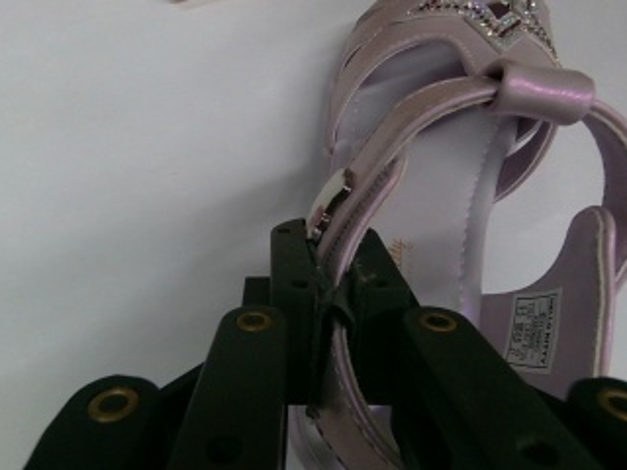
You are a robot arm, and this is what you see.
1. Looking at this photo, what's the depth of the spot at pixel (28, 51)?
Roughly 6.0 inches.
2. Could you check if the spot at pixel (102, 136) is closer to the camera than 10 inches? (yes/no)
Yes.
3. Tell me the distance from the viewpoint to the spot at pixel (381, 57).
Roughly 4.6 inches.
4. distance camera the spot at pixel (377, 292)
Roughly 3.2 inches.
